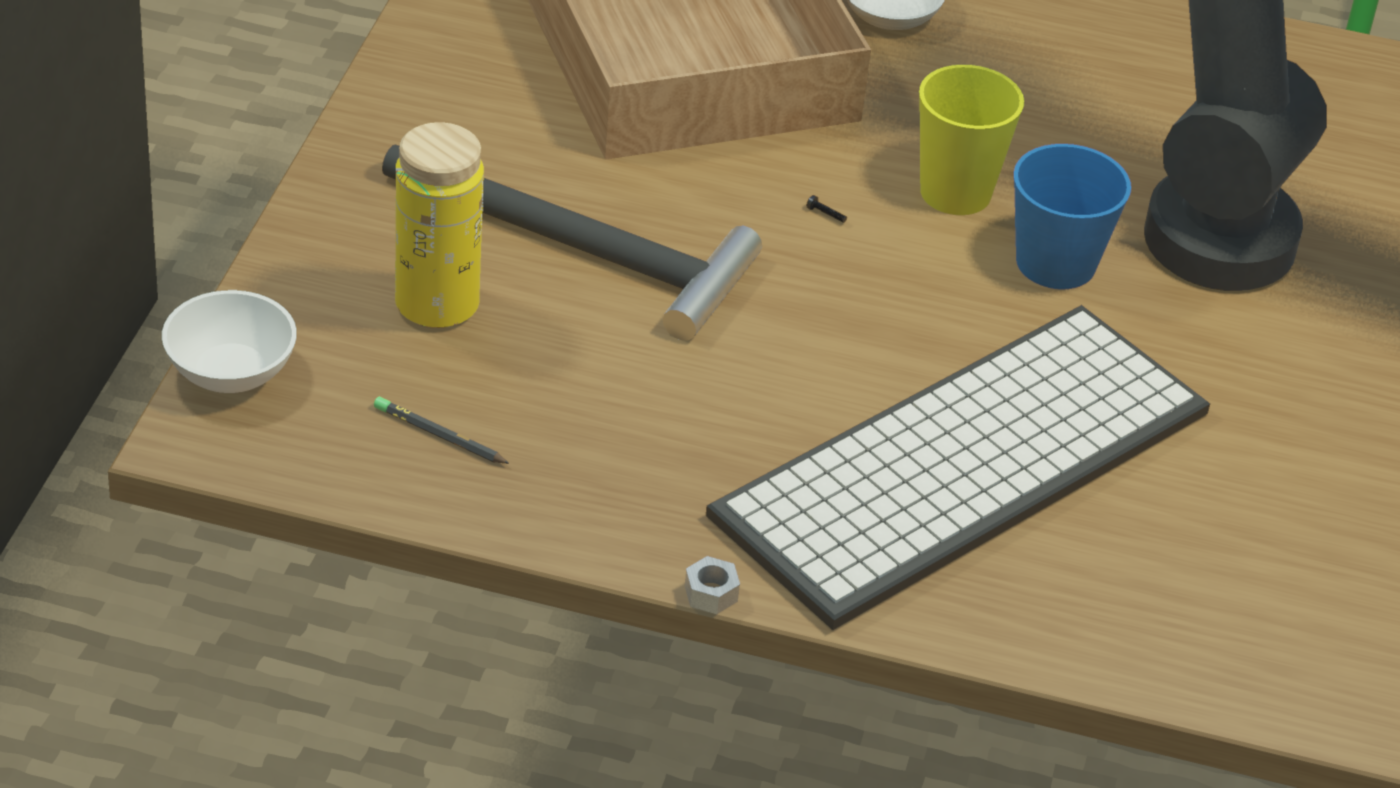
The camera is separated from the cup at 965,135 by 2.28m.
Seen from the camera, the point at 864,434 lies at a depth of 2.13m.
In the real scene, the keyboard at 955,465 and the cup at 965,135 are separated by 0.29m, point to point.
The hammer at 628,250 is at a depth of 2.25m.
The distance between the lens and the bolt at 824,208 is 2.32m.
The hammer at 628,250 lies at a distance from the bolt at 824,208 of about 0.17m.
